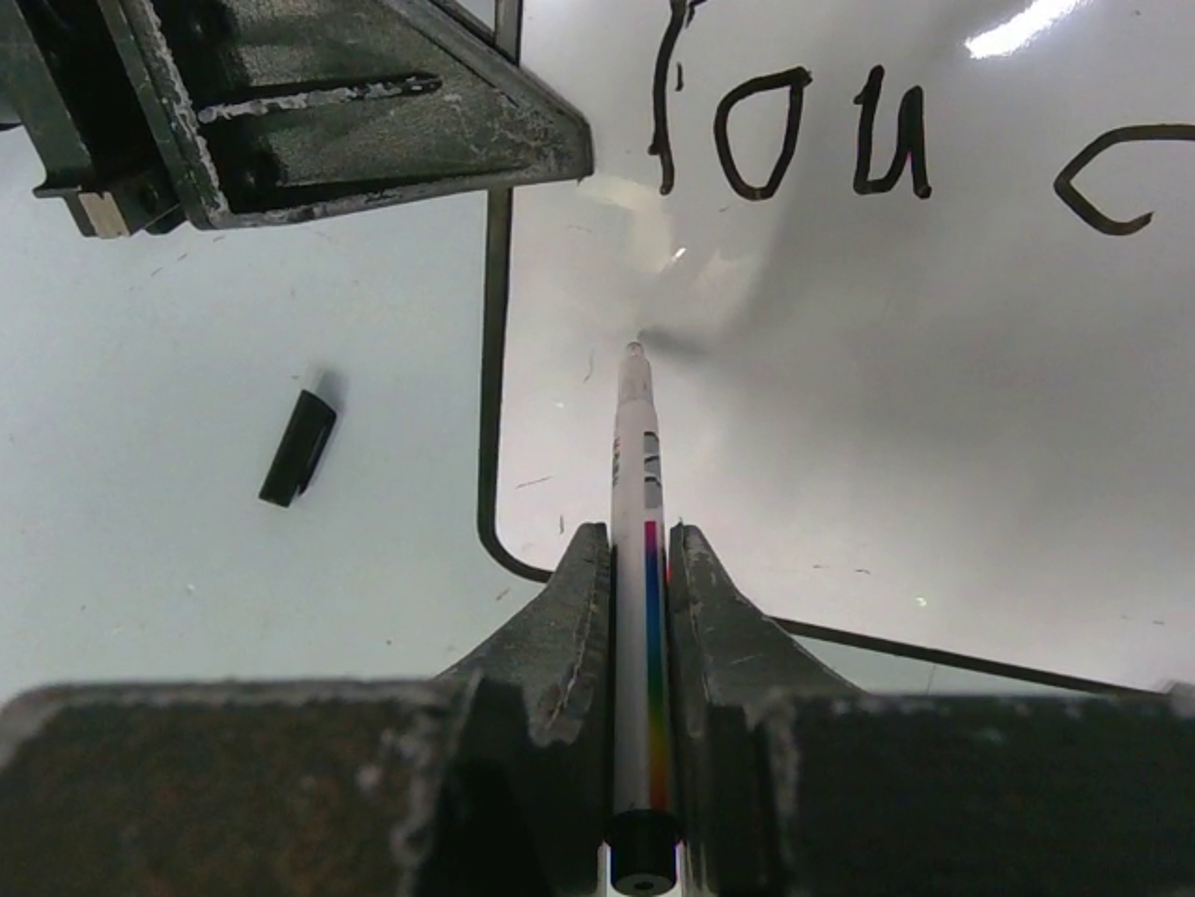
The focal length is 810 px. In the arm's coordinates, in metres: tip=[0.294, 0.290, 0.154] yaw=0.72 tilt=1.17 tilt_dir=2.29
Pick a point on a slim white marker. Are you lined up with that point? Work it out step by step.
Slim white marker: at (639, 468)
Spot straight below the gripper: (646, 543)
Gap right in the picture ~ -0.002 m
Gap up in the picture ~ 0.015 m
Picture right, in the arm's axes = (cos(yaw), sin(yaw)) = (cos(0.72), sin(0.72)) = (0.752, 0.659)
Picture up, in the arm's axes = (-sin(yaw), cos(yaw)) = (-0.659, 0.752)
Move = gap right * picture right + gap up * picture up = -0.002 * (0.752, 0.659) + 0.015 * (-0.659, 0.752) = (-0.011, 0.010) m
New position = tip + move = (0.294, 0.290) + (-0.011, 0.010) = (0.283, 0.300) m
Distance to move = sqrt((-0.011)**2 + 0.010**2) = 0.015 m
Lined up (within 0.02 m)? 0.015 < 0.02, so yes
